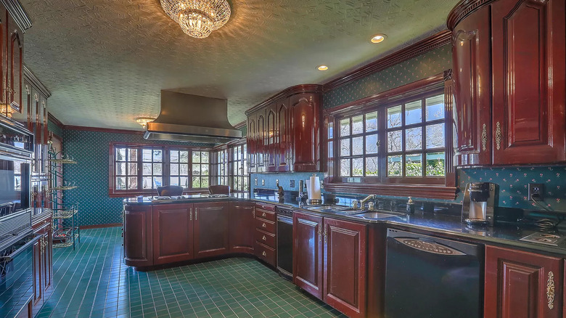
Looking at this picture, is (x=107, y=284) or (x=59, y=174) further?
(x=59, y=174)

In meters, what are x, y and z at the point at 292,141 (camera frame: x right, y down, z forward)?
(0.12, -0.23, 3.72)

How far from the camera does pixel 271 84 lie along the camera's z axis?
3.63 meters

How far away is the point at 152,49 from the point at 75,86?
69.6 inches

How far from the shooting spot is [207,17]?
188cm

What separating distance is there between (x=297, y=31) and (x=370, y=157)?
1553 mm

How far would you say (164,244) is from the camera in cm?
366

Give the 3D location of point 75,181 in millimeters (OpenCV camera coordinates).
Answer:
(-4610, 491, 6402)

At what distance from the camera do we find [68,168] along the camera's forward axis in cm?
638

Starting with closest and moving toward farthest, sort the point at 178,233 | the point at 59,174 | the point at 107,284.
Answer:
the point at 107,284 → the point at 178,233 → the point at 59,174

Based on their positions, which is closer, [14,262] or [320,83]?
[14,262]

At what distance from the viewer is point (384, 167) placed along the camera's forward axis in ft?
9.64

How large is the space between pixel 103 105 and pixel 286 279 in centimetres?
384

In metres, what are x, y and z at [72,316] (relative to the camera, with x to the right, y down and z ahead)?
(-1.75, 1.32, 2.41)

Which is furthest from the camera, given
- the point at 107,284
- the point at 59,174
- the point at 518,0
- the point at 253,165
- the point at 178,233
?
the point at 59,174

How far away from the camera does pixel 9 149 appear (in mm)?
1869

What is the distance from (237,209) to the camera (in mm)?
4086

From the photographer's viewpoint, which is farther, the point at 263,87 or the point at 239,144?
the point at 239,144

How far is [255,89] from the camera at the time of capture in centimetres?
384

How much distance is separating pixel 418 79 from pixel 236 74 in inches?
73.2

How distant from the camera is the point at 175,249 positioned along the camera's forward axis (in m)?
3.72

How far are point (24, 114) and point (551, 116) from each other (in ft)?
12.0

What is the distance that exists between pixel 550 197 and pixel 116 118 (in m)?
6.26
